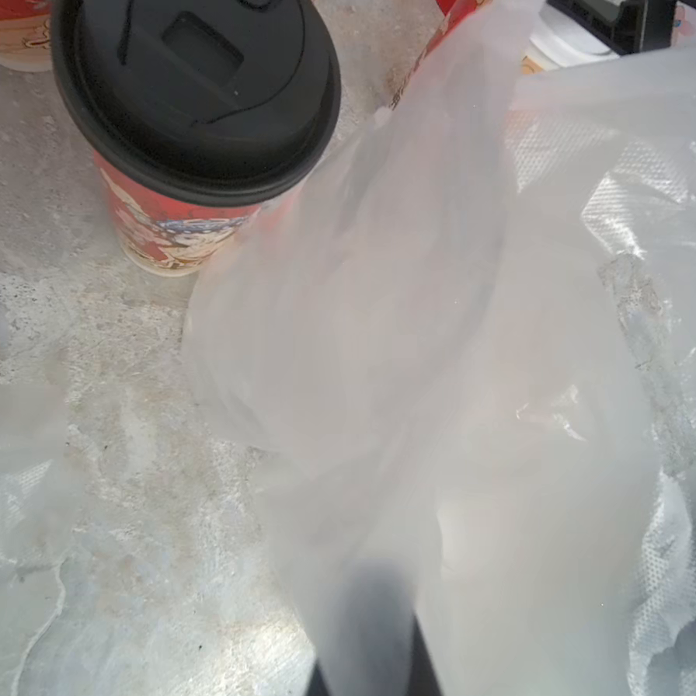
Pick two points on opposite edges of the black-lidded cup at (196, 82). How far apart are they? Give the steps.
Physical size ~ 8.0 cm
Opposite edges: (80, 129), (326, 30)
Size in the image = sqrt((326 - 80)**2 + (129 - 30)**2) = 265 px
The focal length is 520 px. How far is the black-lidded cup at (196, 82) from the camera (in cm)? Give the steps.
Depth = focal length * physical size / size in the image = 520 * 8.0 / 265 = 15.7 cm
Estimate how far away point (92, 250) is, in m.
0.29
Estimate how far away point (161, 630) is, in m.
0.28
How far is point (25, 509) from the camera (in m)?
0.26
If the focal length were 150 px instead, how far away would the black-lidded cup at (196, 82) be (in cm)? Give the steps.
Depth = focal length * physical size / size in the image = 150 * 8.0 / 265 = 4.5 cm
